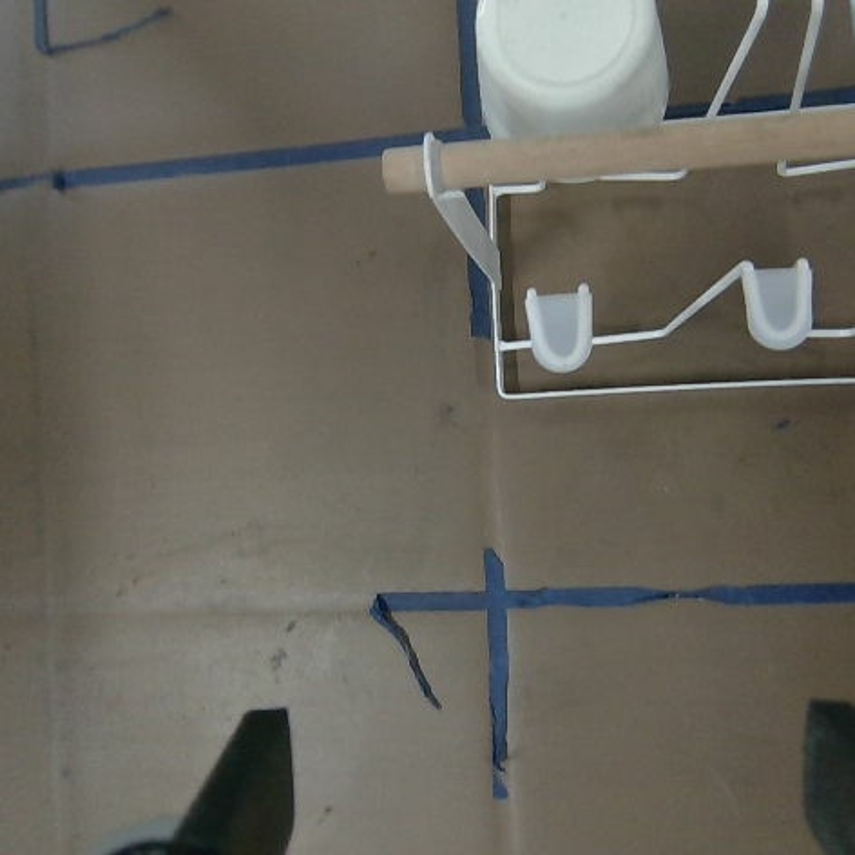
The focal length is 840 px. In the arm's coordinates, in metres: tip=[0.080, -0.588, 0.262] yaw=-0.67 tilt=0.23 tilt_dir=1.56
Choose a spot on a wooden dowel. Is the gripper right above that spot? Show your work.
Wooden dowel: at (830, 131)
Where the gripper would land: (583, 569)
Offset right in the image ≈ 0.081 m
Offset up in the image ≈ 0.144 m
Image right, in the arm's axes = (cos(yaw), sin(yaw)) = (cos(-0.67), sin(-0.67)) = (0.784, -0.621)
Image up, in the arm's axes = (-sin(yaw), cos(yaw)) = (0.621, 0.784)
Move = offset right × image right + offset up × image up = 0.081 × (0.784, -0.621) + 0.144 × (0.621, 0.784) = (0.153, 0.063) m
Goal = tip + move = (0.080, -0.588) + (0.153, 0.063) = (0.233, -0.525) m
Distance to move = √(0.153² + 0.063²) = 0.165 m
Lined up (within 0.02 m)? 0.165 ≥ 0.02, so no
